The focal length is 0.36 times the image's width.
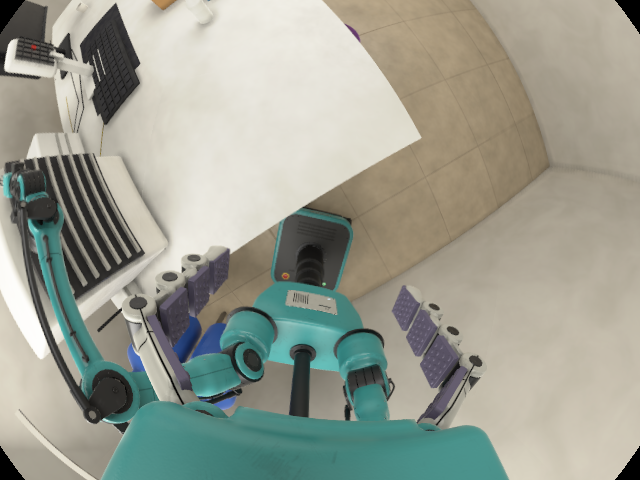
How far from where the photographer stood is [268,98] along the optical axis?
735 millimetres

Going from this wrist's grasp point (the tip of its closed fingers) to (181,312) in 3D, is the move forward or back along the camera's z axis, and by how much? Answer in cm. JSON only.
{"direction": "back", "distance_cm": 6.3}

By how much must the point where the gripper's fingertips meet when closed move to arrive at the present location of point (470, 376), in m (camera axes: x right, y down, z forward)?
(0.069, 0.032, -0.075)

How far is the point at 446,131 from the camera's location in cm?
143.6

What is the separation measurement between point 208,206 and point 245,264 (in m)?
0.947

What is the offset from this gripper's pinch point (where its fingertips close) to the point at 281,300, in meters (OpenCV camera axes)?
(-0.127, 0.176, 0.601)

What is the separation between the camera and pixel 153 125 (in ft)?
2.410

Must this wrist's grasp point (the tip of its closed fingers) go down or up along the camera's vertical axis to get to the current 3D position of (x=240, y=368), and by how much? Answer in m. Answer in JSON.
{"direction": "down", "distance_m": 0.271}

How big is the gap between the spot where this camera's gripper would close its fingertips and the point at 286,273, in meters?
1.379

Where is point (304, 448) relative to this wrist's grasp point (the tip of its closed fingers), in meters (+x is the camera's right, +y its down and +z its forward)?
(0.000, 0.009, -0.118)

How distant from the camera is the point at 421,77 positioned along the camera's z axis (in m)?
1.307

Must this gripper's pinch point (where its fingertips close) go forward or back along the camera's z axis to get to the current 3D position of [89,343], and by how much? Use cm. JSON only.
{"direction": "forward", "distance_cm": 5.0}

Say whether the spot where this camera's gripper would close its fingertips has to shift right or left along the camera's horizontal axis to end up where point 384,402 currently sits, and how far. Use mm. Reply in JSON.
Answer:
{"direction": "right", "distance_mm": 146}

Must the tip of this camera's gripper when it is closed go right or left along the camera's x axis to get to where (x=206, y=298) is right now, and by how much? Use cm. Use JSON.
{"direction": "left", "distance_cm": 5.9}

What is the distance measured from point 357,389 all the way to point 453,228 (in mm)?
1626

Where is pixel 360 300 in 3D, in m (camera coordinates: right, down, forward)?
(0.328, 0.490, 1.793)

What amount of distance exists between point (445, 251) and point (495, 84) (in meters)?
1.619

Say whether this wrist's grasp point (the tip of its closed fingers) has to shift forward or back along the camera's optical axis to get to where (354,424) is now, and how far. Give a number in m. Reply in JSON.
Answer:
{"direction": "back", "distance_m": 0.107}

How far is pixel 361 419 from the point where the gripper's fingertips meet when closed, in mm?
425

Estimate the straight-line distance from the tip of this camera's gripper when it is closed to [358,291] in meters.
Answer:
1.747
